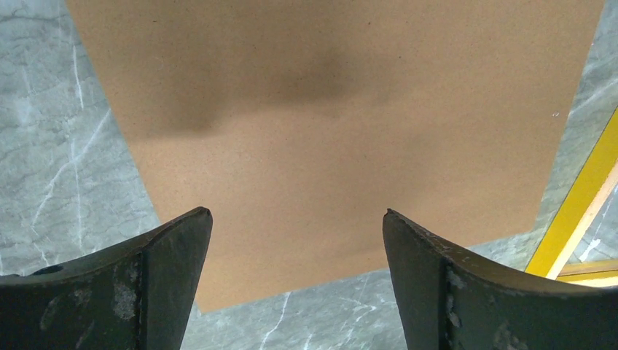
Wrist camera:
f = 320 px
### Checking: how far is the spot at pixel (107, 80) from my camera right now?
0.164 metres from the camera.

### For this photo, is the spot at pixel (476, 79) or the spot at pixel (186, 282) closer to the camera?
The closer one is the spot at pixel (186, 282).

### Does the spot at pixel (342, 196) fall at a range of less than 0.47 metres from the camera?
Yes.

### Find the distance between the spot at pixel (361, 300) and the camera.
It's about 0.294 metres away.

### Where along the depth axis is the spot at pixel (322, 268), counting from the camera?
Approximately 0.261 metres.

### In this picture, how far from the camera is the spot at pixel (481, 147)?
Looks like 0.235 metres.

